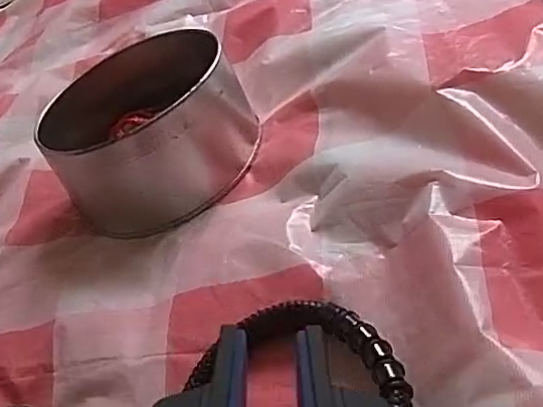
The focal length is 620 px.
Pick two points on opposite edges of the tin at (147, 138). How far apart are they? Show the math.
True size ≈ 9.1 cm
Opposite edges: (65, 190), (238, 83)
Size in the image = √((238 − 65)² + (190 − 83)²) = 203 px
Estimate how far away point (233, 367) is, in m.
0.107
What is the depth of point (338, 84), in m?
0.269
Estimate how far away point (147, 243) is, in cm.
26.2
